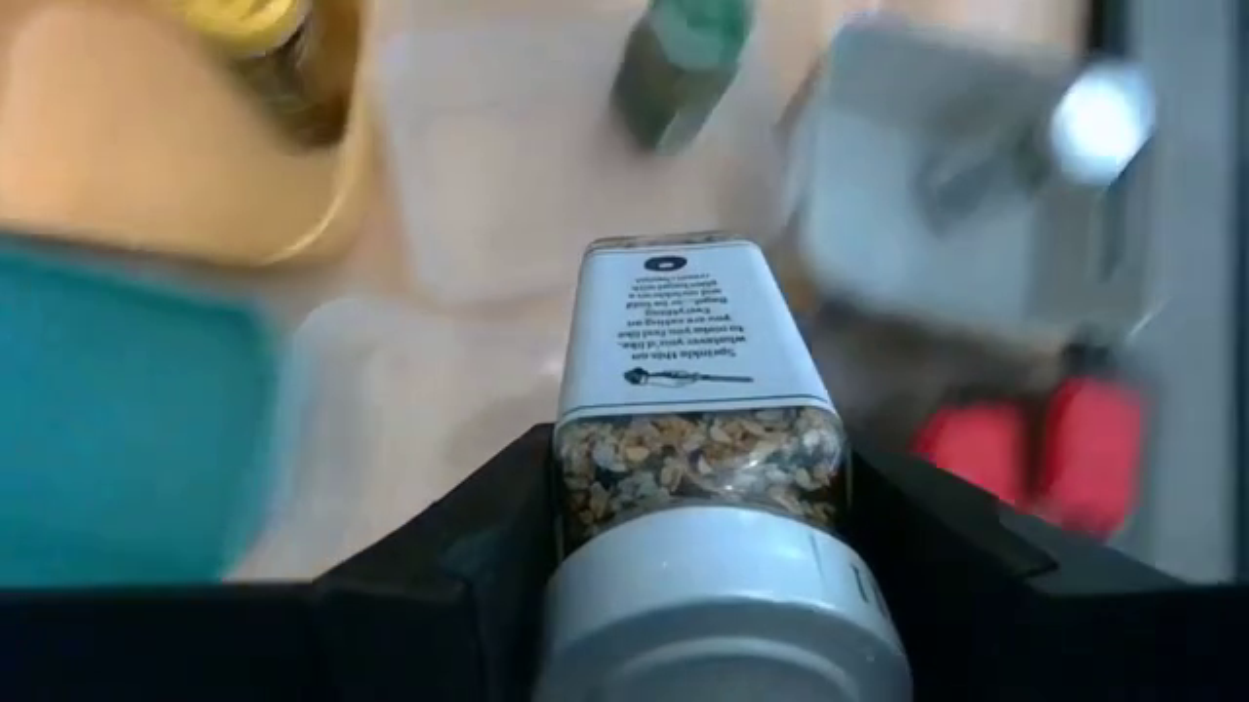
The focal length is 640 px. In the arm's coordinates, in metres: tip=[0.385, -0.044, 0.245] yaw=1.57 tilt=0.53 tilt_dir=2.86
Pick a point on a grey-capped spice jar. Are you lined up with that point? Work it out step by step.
Grey-capped spice jar: pixel (697, 398)
Spot straight below the gripper: (683, 458)
Gap right in the image ~ -0.002 m
Gap up in the image ~ 0.009 m
Image right, in the arm's axes = (cos(yaw), sin(yaw)) = (cos(1.57), sin(1.57)) = (0.001, 1.000)
Image up, in the arm's axes = (-sin(yaw), cos(yaw)) = (-1.000, 0.001)
Move = gap right * image right + gap up * image up = -0.002 * (0.001, 1.000) + 0.009 * (-1.000, 0.001) = (-0.009, -0.002) m
New position = tip + move = (0.385, -0.044) + (-0.009, -0.002) = (0.376, -0.046) m
Length of the move = sqrt((-0.009)**2 + (-0.002)**2) = 0.009 m
Lined up (within 0.02 m)? 0.009 < 0.02, so yes
